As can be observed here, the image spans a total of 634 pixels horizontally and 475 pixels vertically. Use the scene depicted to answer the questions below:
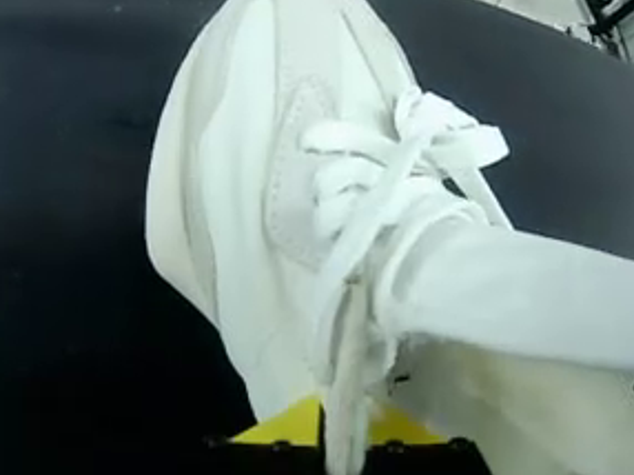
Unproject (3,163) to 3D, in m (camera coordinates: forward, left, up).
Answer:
(0.188, 0.153, 0.035)

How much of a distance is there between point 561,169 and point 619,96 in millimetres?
135

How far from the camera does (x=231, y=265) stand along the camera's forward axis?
13.4 centimetres

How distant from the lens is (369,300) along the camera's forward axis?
9.4 centimetres

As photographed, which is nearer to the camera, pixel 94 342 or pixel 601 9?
pixel 94 342

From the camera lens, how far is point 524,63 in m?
0.30

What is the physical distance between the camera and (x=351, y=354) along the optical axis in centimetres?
9.4

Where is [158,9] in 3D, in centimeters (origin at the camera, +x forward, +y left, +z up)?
(23.0, 9.0, 12.7)

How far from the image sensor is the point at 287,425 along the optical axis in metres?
0.09

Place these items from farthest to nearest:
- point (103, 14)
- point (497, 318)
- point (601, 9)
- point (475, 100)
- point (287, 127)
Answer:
point (601, 9)
point (475, 100)
point (103, 14)
point (287, 127)
point (497, 318)

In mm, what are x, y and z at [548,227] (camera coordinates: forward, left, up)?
(272, -147, 6)

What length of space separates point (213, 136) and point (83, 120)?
4.37 inches

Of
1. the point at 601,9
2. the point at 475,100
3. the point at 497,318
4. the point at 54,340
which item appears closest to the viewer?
the point at 497,318

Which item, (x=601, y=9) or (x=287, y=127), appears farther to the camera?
(x=601, y=9)

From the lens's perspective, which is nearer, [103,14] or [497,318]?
[497,318]

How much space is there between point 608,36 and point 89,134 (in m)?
2.08

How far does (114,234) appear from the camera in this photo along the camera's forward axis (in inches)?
7.80

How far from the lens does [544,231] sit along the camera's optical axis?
26.9 centimetres

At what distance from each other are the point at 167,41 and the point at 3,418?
0.675 feet

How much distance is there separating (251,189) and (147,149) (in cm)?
10.5

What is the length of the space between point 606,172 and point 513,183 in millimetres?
105

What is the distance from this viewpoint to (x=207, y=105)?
14.1 centimetres

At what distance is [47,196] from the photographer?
0.631 ft
